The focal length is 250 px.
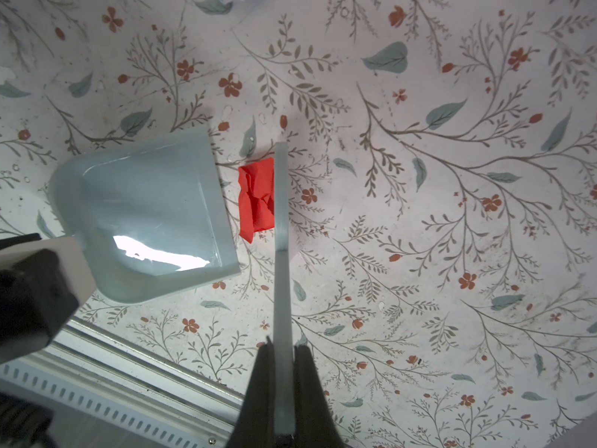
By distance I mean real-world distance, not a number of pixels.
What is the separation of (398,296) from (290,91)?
0.692 feet

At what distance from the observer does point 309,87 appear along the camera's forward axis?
195mm

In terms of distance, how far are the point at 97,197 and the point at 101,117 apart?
2.50 inches

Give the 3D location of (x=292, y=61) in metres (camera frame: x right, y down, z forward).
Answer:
(-0.005, -0.116, 0.188)

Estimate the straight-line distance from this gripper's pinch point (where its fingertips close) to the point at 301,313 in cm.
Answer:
17.8

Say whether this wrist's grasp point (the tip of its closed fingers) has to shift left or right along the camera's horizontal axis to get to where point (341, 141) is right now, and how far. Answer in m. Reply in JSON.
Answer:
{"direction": "right", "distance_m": 0.041}

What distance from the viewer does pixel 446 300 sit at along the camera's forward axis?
268 mm

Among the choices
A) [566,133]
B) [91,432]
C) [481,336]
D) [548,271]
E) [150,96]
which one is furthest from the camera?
[91,432]

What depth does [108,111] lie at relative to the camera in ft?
0.636

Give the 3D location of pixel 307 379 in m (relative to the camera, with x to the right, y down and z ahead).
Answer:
(0.002, 0.043, 0.076)

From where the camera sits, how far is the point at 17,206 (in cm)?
21.8

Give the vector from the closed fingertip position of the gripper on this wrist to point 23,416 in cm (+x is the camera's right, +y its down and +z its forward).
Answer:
(-7.7, 0.6, -2.2)

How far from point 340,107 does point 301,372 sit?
0.181m

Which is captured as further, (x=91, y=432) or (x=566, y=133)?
(x=91, y=432)

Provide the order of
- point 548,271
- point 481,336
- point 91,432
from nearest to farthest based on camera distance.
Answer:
point 548,271 < point 481,336 < point 91,432

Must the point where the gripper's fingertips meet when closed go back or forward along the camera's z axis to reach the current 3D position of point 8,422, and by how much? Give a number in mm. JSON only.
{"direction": "back", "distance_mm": 25}

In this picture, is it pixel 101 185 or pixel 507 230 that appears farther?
pixel 507 230

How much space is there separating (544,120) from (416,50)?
0.120 meters

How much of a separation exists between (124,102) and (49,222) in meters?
0.135

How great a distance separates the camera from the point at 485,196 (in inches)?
9.08

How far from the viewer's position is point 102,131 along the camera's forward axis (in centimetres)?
19.9

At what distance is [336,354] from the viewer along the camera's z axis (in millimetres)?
289

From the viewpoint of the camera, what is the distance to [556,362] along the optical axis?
30.2 cm

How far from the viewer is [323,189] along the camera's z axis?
0.732ft

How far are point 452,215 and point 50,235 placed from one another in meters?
0.380

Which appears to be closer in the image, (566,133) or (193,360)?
(566,133)

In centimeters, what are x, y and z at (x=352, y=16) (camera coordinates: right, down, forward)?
(3.8, -14.0, 18.0)
